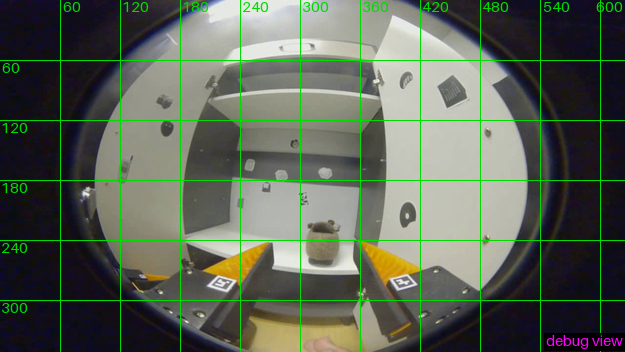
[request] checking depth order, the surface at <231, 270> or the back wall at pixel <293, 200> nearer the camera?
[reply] surface at <231, 270>
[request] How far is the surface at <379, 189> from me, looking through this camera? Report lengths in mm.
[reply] 349
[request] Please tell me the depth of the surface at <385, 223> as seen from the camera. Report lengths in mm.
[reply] 259
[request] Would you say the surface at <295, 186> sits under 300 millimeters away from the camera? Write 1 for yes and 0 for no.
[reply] 0
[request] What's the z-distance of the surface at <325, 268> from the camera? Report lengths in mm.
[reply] 286
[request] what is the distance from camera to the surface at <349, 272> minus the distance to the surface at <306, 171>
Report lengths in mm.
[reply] -287
